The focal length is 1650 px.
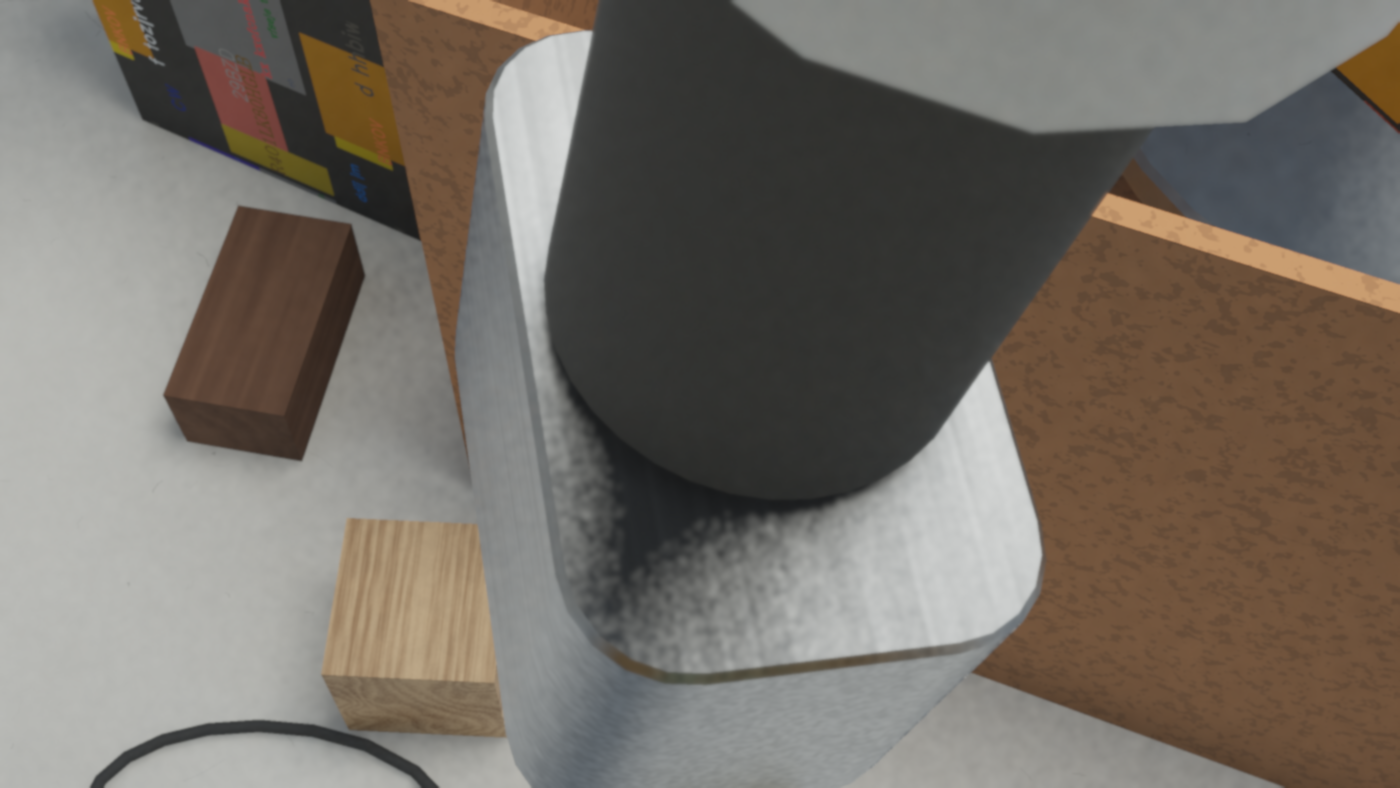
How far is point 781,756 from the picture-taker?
0.20 meters

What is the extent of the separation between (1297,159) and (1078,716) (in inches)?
6.85

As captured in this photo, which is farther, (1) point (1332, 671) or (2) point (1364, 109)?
(2) point (1364, 109)

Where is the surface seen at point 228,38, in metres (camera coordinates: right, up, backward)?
(-0.146, 0.110, -0.509)

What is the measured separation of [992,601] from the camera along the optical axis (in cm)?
17.6

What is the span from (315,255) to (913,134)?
0.42 metres

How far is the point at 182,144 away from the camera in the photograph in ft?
1.89

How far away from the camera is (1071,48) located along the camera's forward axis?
96mm

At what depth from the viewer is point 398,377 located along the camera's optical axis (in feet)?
1.75

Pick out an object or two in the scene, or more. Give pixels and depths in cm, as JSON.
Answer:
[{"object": "cube", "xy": [413, 631], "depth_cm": 44.0}]

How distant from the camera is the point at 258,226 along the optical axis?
52.4cm

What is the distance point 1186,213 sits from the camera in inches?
16.01

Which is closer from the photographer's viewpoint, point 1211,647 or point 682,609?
point 682,609

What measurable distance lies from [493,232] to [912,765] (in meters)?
0.32

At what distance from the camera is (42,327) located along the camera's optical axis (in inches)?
21.20

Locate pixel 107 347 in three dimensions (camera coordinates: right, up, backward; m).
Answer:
(-0.193, 0.015, -0.535)

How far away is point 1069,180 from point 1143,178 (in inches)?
11.79
